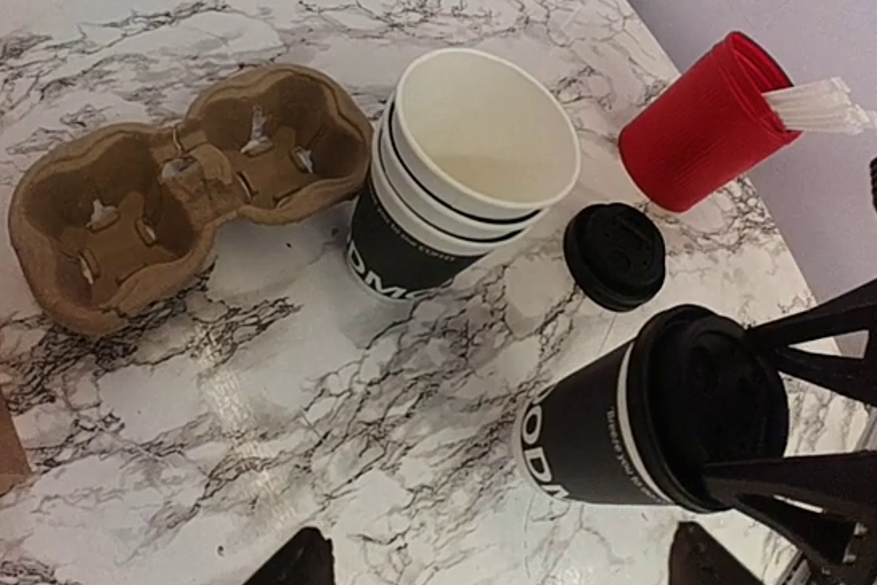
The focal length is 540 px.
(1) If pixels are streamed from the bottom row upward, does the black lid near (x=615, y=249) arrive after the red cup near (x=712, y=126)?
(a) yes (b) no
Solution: b
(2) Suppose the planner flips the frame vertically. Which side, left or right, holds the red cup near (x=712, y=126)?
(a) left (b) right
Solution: b
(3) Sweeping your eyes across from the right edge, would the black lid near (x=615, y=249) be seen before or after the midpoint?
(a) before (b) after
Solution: a
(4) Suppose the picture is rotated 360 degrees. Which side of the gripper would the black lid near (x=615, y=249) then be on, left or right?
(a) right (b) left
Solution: a
